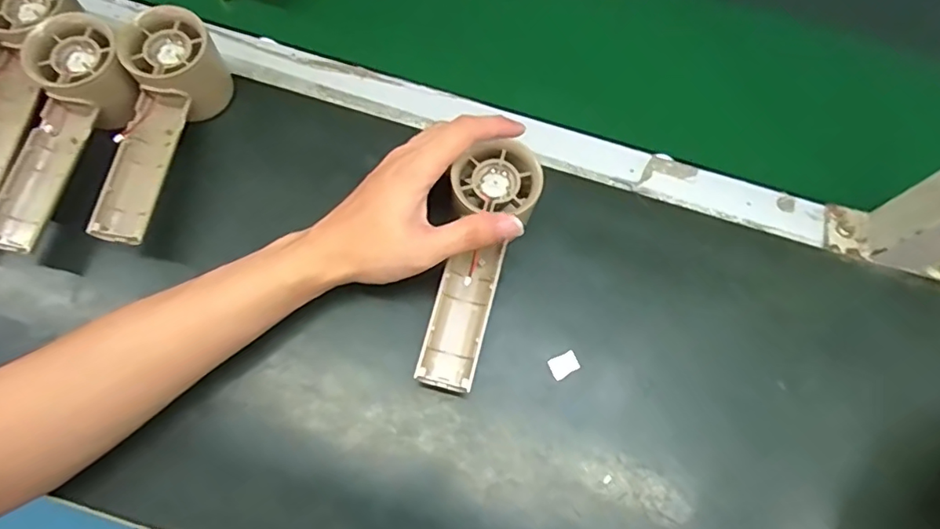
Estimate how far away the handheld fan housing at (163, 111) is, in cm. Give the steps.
Edge pixels: (175, 5), (137, 245)
Physical span: about 16.3 cm
Span in the image = sqrt((175 - 137)^2 + (245 - 5)^2) = 243 px
Focal length: about 550 px
Distance from the camera = focal length * physical span / span in the image = 550 * 16.3 / 243 = 36.9 cm
